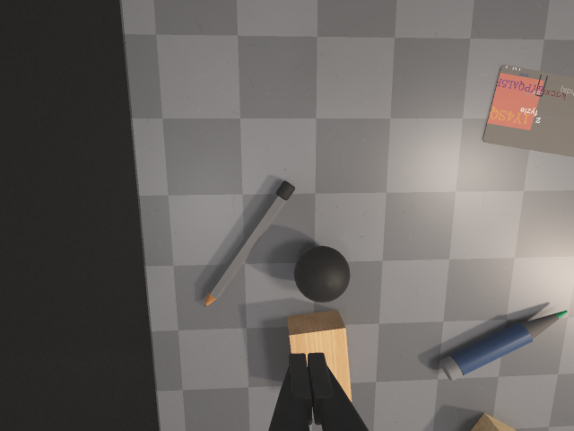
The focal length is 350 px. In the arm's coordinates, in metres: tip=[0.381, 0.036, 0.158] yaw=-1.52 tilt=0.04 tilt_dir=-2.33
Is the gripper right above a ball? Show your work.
Ball: pixel (322, 274)
Spot straight below the gripper: (287, 257)
Gap right in the picture ≈ 0.021 m
Gap up in the picture ≈ 0.001 m
Picture right, in the arm's axes = (cos(yaw), sin(yaw)) = (cos(-1.52), sin(-1.52)) = (0.051, -0.999)
Picture up, in the arm's axes = (-sin(yaw), cos(yaw)) = (0.999, 0.051)
Move = gap right × picture right + gap up × picture up = 0.021 × (0.051, -0.999) + 0.001 × (0.999, 0.051) = (0.002, -0.021) m
Goal = tip + move = (0.381, 0.036) + (0.002, -0.021) = (0.383, 0.015) m
Length of the move = √(0.002² + (-0.021)²) = 0.021 m
Lined up (within 0.02 m)? 0.021 ≥ 0.02, so no
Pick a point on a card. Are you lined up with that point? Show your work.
Card: pixel (532, 111)
Spot straight below the gripper: (287, 257)
Gap right in the picture ≈ 0.181 m
Gap up in the picture ≈ 0.104 m
Picture right, in the arm's axes = (cos(yaw), sin(yaw)) = (cos(-1.52), sin(-1.52)) = (0.051, -0.999)
Picture up, in the arm's axes = (-sin(yaw), cos(yaw)) = (0.999, 0.051)
Move = gap right × picture right + gap up × picture up = 0.181 × (0.051, -0.999) + 0.104 × (0.999, 0.051) = (0.113, -0.176) m
Goal = tip + move = (0.381, 0.036) + (0.113, -0.176) = (0.494, -0.140) m
Length of the move = √(0.113² + (-0.176)²) = 0.209 m
Lined up (within 0.02 m)? 0.209 ≥ 0.02, so no
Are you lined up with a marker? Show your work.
Marker: pixel (496, 346)
Spot straight below the gripper: (287, 257)
Gap right in the picture ≈ 0.162 m
Gap up in the picture ≈ -0.075 m
Picture right, in the arm's axes = (cos(yaw), sin(yaw)) = (cos(-1.52), sin(-1.52)) = (0.051, -0.999)
Picture up, in the arm's axes = (-sin(yaw), cos(yaw)) = (0.999, 0.051)
Move = gap right × picture right + gap up × picture up = 0.162 × (0.051, -0.999) + (-0.075) × (0.999, 0.051) = (-0.067, -0.166) m
Goal = tip + move = (0.381, 0.036) + (-0.067, -0.166) = (0.314, -0.130) m
Length of the move = √((-0.067)² + (-0.166)²) = 0.179 m
Lined up (within 0.02 m)? 0.179 ≥ 0.02, so no
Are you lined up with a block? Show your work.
Block: pixel (324, 339)
Spot straight below the gripper: (287, 257)
Gap right in the picture ≈ 0.023 m
Gap up in the picture ≈ -0.053 m
Picture right, in the arm's axes = (cos(yaw), sin(yaw)) = (cos(-1.52), sin(-1.52)) = (0.051, -0.999)
Picture up, in the arm's axes = (-sin(yaw), cos(yaw)) = (0.999, 0.051)
Move = gap right × picture right + gap up × picture up = 0.023 × (0.051, -0.999) + (-0.053) × (0.999, 0.051) = (-0.052, -0.026) m
Goal = tip + move = (0.381, 0.036) + (-0.052, -0.026) = (0.329, 0.010) m
Length of the move = √((-0.052)² + (-0.026)²) = 0.058 m
Lined up (within 0.02 m)? 0.058 ≥ 0.02, so no
